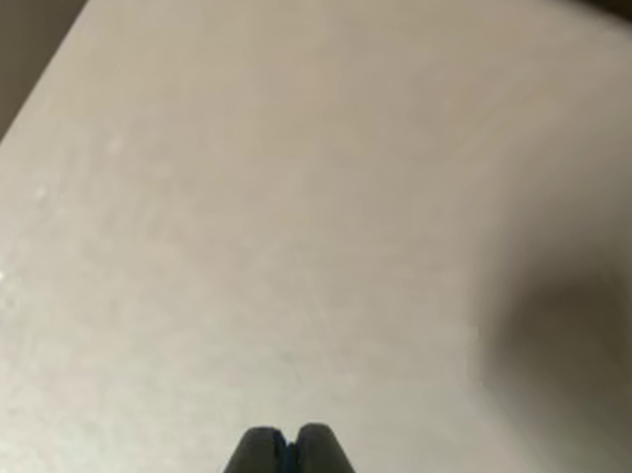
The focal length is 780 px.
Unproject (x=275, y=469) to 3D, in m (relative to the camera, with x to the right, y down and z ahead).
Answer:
(-0.004, 0.024, 0.082)

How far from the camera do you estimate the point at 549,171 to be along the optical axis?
0.379ft

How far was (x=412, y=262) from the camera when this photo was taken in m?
0.125

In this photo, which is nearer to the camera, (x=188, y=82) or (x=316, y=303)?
(x=316, y=303)

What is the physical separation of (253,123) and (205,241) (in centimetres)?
2.4

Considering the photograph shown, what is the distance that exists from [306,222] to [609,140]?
0.050 m

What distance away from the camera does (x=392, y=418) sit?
0.122m

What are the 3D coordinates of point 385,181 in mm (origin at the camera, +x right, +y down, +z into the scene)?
(11, -9, 129)

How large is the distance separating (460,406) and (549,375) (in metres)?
0.014

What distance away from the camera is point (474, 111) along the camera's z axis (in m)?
0.123

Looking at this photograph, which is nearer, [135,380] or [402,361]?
[402,361]

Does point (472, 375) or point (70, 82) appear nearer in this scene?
point (472, 375)

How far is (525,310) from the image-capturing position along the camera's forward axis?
11.5 cm

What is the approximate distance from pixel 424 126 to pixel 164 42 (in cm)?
6.2

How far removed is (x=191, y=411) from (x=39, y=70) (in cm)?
26.4

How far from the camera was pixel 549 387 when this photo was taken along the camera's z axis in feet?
0.365

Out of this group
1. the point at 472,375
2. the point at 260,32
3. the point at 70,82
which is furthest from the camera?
the point at 70,82

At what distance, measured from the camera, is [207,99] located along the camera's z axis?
0.151 m

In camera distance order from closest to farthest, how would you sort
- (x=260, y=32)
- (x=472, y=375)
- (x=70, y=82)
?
(x=472, y=375) → (x=260, y=32) → (x=70, y=82)

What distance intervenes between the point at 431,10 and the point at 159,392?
3.32 inches

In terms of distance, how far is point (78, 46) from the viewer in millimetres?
170

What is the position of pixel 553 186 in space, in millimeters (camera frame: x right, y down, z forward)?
(35, -7, 115)

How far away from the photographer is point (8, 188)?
17.3cm
